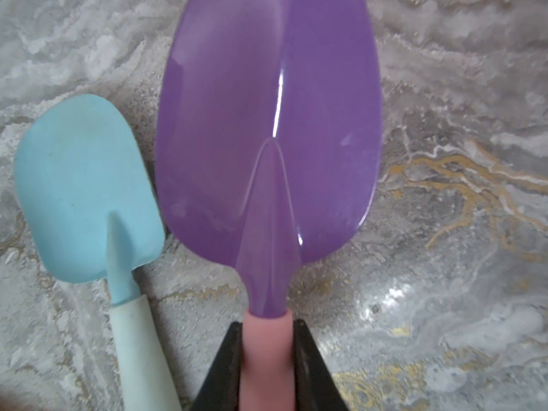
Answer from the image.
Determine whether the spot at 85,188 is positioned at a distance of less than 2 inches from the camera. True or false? False.
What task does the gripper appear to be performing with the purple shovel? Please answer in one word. Grasping
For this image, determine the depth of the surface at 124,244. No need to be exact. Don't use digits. Five inches.
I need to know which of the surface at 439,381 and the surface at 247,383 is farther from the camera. The surface at 439,381.
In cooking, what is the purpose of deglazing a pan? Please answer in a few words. To loosen browned bits for sauce
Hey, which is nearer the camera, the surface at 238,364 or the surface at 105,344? The surface at 238,364.
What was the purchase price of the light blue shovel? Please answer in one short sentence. The price of the light blue shovel cannot be determined from the photo.
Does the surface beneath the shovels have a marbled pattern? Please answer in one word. Yes
